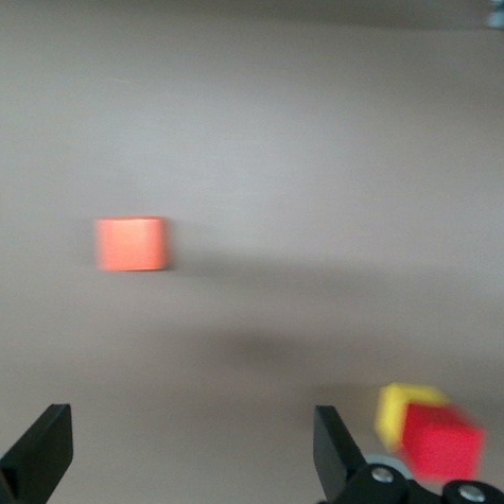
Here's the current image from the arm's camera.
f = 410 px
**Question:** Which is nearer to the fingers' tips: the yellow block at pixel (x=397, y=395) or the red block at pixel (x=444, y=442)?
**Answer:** red block

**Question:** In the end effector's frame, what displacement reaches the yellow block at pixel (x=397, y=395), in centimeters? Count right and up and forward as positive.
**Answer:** (19.3, -10.0, 25.0)

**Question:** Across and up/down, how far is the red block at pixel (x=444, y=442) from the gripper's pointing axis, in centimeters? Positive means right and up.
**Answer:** (20.0, -10.9)

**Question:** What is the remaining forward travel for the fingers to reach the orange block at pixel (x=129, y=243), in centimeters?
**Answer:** 23.2

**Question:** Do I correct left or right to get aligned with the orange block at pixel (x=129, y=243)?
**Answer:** left

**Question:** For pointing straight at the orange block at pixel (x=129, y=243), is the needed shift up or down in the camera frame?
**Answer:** up

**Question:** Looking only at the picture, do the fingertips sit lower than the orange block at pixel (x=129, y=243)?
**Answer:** yes

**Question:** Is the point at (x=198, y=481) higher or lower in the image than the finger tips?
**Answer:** lower

